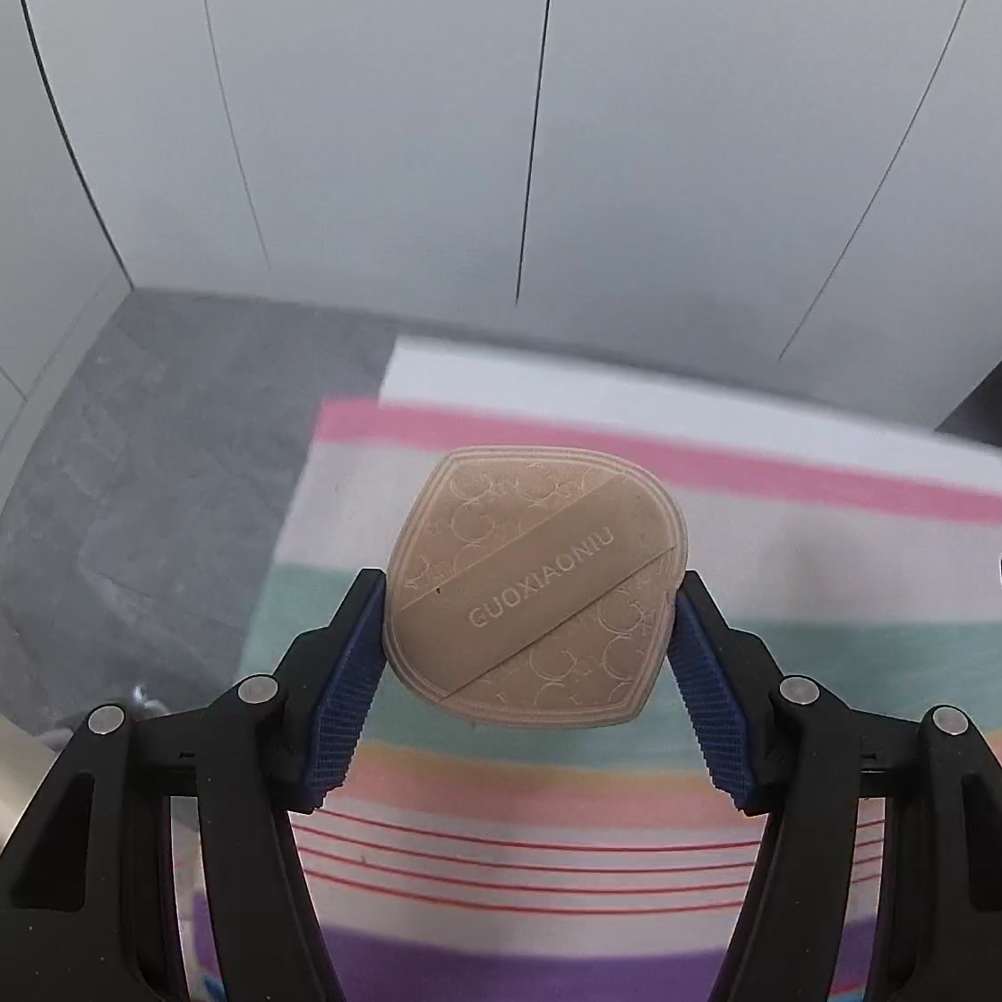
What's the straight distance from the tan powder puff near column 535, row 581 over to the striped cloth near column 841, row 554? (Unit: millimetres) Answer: Approx. 291 mm
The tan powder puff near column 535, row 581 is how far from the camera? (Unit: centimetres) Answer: Approx. 11 cm
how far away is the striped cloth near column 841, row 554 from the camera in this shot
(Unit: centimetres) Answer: Approx. 31 cm
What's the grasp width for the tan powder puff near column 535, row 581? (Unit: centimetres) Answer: Approx. 6 cm
